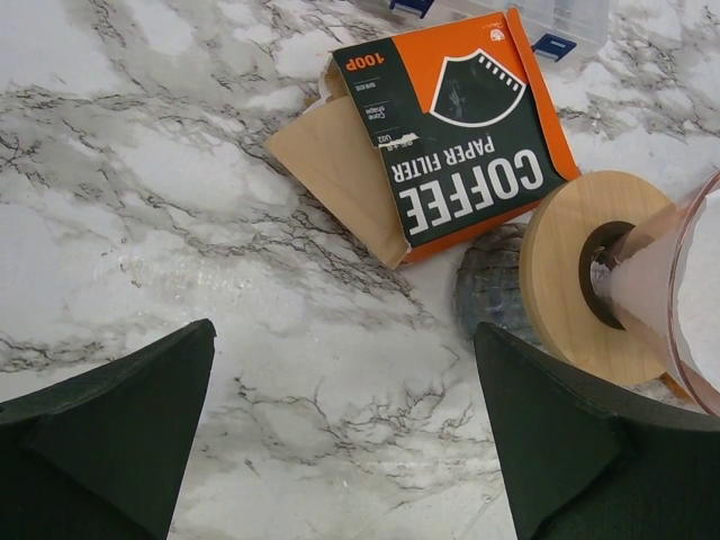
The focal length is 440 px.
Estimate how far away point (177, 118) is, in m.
0.291
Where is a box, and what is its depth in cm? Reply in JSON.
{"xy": [431, 141], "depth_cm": 27.8}
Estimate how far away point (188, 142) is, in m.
0.291
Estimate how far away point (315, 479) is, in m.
0.293
